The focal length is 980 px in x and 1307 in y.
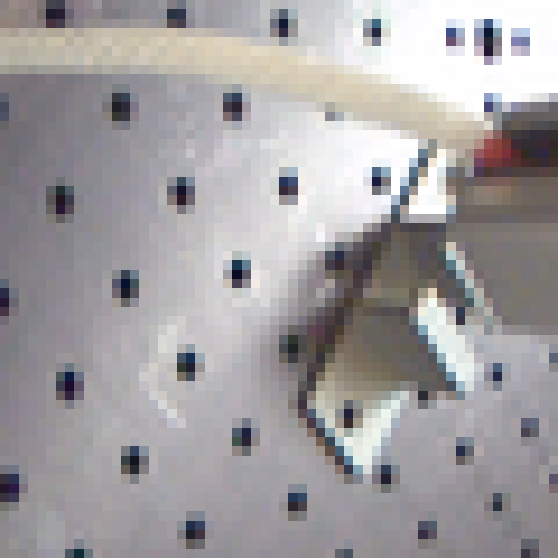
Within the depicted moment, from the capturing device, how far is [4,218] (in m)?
0.231

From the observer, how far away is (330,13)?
0.286 meters

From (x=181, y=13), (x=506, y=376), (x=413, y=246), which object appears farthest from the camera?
(x=506, y=376)

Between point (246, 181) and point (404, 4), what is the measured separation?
7.3 cm

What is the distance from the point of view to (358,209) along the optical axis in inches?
11.61

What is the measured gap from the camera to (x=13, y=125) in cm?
23.2

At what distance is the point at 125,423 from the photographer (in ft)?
0.829

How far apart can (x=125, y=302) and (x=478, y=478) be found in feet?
0.463

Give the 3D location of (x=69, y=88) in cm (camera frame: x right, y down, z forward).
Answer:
(-5.2, -3.6, 23.9)

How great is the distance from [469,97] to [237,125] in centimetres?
9.4

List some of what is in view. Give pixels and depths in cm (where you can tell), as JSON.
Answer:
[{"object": "cable", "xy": [153, 60]}, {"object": "grey clip", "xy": [395, 367], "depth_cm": 30.0}]

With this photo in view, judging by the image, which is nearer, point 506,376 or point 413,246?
point 413,246

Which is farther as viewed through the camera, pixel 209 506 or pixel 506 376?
pixel 506 376

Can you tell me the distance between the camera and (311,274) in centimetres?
28.5

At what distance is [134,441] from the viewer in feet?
0.835

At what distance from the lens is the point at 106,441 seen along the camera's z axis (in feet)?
0.820

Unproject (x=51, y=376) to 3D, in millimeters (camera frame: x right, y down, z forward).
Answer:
(-57, 19, 240)

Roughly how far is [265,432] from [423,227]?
0.066 m
